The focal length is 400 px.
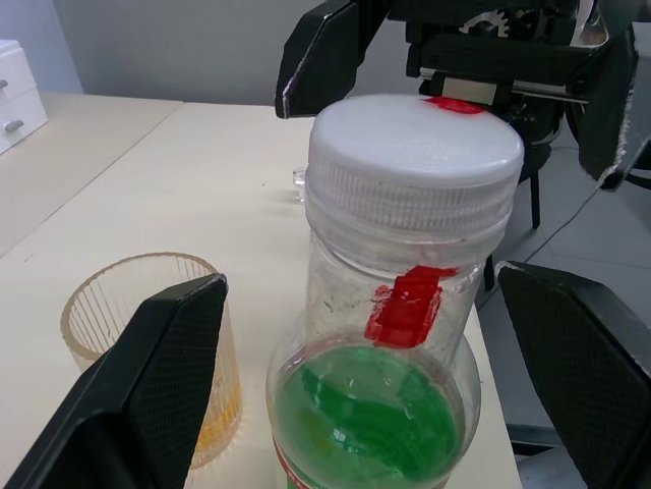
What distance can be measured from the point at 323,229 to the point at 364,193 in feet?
0.043

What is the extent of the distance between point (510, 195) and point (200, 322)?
0.064 meters

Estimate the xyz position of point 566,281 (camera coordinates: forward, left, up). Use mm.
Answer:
(77, -46, -7)

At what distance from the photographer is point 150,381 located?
61 mm

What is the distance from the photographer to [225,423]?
21.6cm

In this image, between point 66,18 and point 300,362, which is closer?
point 300,362

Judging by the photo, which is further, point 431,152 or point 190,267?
point 190,267

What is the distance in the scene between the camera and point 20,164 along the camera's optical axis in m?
0.465

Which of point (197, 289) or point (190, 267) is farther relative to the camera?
point (190, 267)

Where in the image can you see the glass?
[221,392]

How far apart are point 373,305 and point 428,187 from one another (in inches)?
1.13

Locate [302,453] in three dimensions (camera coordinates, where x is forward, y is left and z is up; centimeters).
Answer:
(11.4, 0.6, -5.9)

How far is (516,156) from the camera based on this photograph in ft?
0.228

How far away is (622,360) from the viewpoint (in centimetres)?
6.0

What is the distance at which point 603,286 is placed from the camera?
7.3cm

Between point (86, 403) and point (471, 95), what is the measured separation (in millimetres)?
145

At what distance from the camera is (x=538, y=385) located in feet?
0.274

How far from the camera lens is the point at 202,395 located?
82 mm
